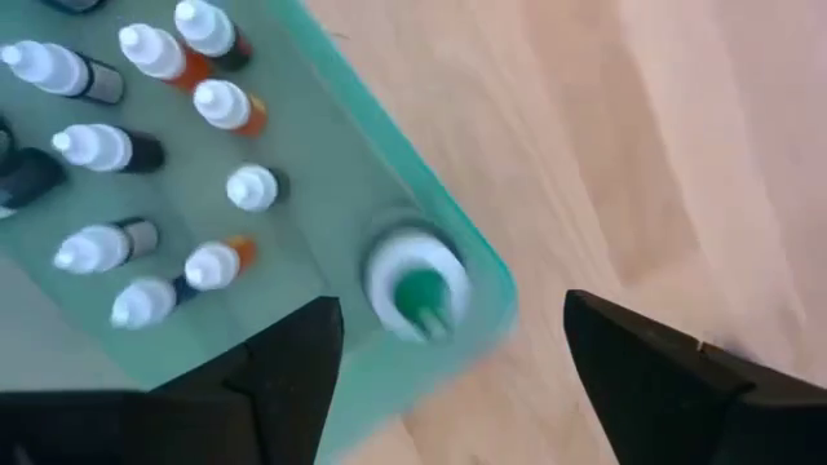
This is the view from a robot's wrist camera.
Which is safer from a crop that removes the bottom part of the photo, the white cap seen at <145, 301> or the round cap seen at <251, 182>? the round cap
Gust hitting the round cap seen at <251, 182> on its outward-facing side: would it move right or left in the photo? right
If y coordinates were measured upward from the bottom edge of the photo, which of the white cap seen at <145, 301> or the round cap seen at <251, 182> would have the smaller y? the white cap
